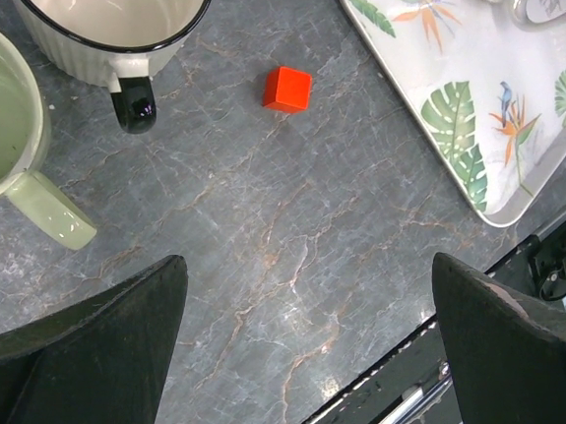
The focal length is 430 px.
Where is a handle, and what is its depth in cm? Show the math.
Position in the image: (37, 198)
Edges: (38, 226), (66, 197)
Size in pixels = √((66 − 38)² + (226 − 197)²) = 40 px
Actual size ≈ 1.7 cm
Depth = focal length × actual size / size in pixels = 430 × 1.7 / 40 = 18.3 cm
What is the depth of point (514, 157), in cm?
43.9
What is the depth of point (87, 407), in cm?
8.3
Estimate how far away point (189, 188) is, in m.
0.29
